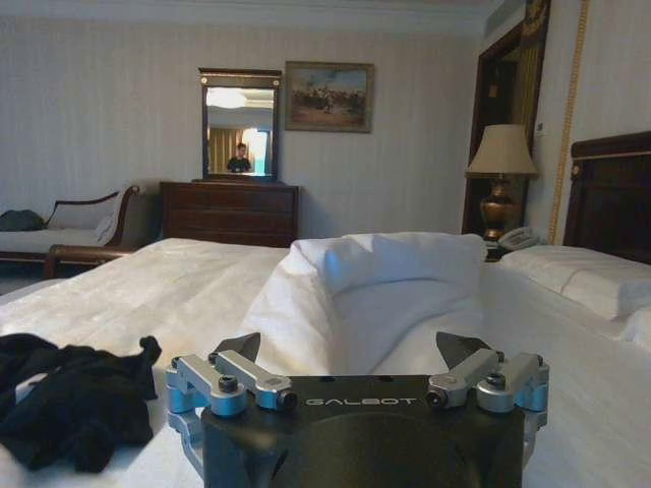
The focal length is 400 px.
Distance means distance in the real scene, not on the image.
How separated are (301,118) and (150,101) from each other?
4.518 ft

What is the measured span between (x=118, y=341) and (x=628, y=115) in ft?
6.89

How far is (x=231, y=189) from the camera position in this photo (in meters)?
3.27

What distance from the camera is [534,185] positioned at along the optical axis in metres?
2.48

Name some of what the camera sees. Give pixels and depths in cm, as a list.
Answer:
- clothes [71, 402]: 48.9 cm

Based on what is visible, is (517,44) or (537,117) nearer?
(537,117)

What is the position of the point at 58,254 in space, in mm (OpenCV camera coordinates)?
(-1272, 21, 1881)

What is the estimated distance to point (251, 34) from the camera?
3.49 m

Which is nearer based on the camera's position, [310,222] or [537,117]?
[537,117]

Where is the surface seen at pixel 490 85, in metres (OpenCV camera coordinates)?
(1.399, -1.409, 3.409)

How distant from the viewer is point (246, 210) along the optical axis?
129.68 inches

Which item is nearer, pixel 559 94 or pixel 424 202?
pixel 559 94

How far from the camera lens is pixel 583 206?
6.375 ft

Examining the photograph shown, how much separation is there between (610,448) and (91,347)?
2.774 ft

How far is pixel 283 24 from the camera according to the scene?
3.48 meters

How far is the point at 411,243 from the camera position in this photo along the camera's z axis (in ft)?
2.75

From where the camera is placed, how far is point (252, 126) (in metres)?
3.60

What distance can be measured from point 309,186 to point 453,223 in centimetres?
139.1
